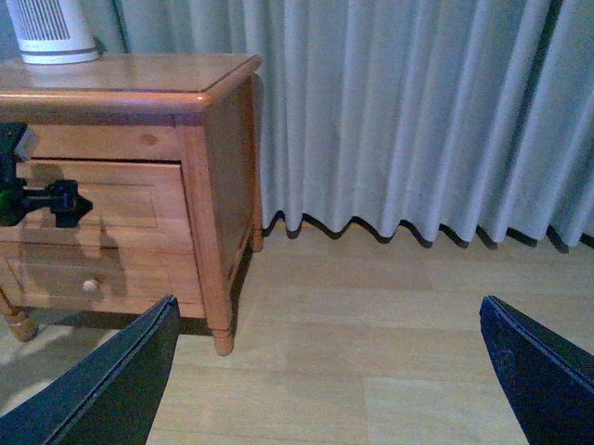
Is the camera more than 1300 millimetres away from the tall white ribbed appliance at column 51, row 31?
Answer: nope
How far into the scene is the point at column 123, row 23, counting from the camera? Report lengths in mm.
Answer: 842 millimetres
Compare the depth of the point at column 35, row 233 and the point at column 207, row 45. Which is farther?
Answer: the point at column 207, row 45
